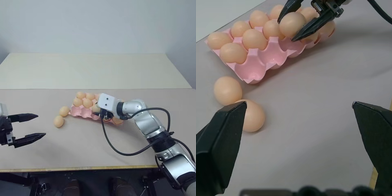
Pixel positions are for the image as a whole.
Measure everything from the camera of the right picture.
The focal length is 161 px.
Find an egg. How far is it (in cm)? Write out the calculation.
Pixel: (292, 23)
Edge pixels: (282, 33), (300, 13)
Apparent size = √((300 − 282)² + (33 − 13)²) = 27 px
Physical size ≈ 4.3 cm
Depth = focal length × physical size / apparent size = 161 × 4.3 / 27 = 25.6 cm
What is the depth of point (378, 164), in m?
0.077
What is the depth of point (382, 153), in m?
0.074
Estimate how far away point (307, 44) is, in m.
0.290
